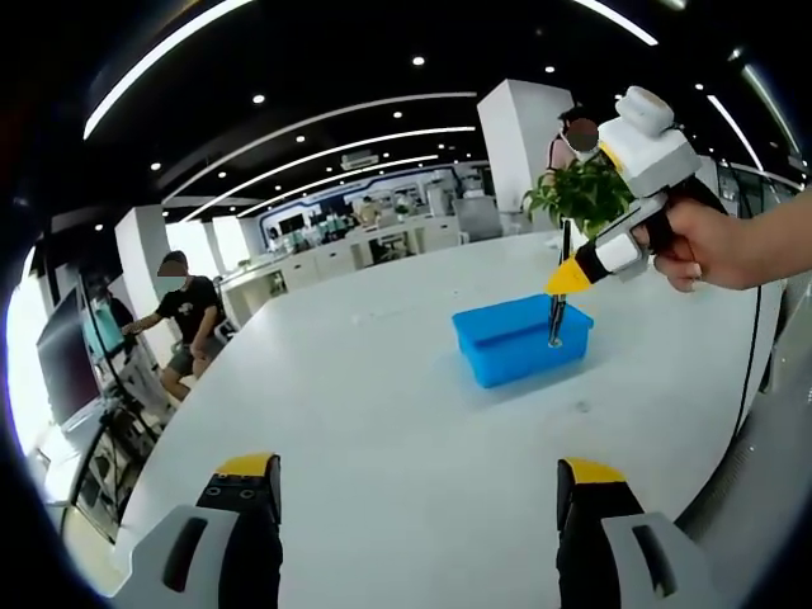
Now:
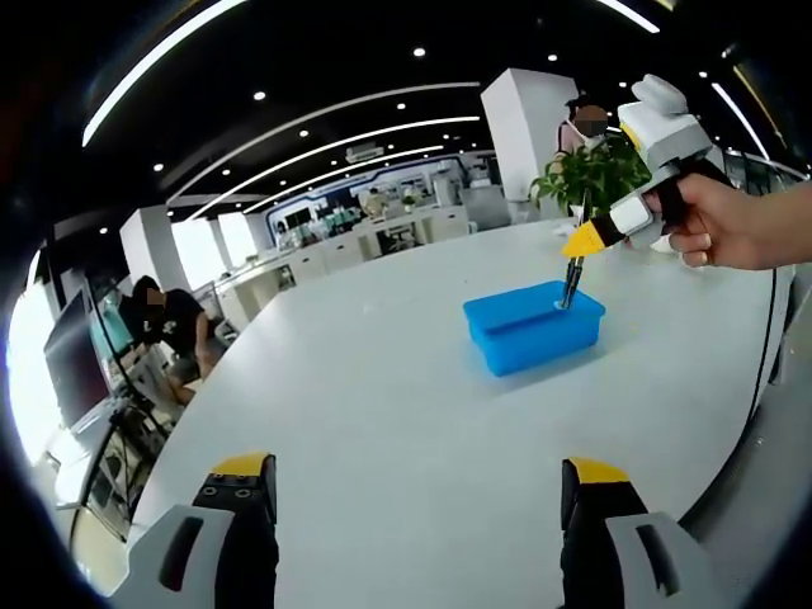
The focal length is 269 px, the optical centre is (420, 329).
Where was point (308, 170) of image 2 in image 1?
[304, 176]
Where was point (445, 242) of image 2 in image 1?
[437, 253]
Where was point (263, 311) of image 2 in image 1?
[254, 317]
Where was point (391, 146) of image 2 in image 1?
[386, 154]
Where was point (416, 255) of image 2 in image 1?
[408, 265]
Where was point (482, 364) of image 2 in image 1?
[471, 376]
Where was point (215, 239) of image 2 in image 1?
[208, 241]
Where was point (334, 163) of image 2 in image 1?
[329, 169]
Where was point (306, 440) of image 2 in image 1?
[294, 448]
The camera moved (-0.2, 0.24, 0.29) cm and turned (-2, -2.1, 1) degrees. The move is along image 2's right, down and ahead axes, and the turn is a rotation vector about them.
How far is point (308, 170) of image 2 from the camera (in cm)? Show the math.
In image 1: (304, 176)
Lens distortion: too large to triangulate
Depth ≈ 438.8 cm
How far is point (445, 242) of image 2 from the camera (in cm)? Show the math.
In image 1: (437, 253)
Lens distortion: small
Without the rotation = (437, 253) rotated by (2, 2.1, -1) degrees = (446, 242)
Parallax in x = 446 − 445 = 1 px, too small to triangulate
Depth ≈ 104.0 cm
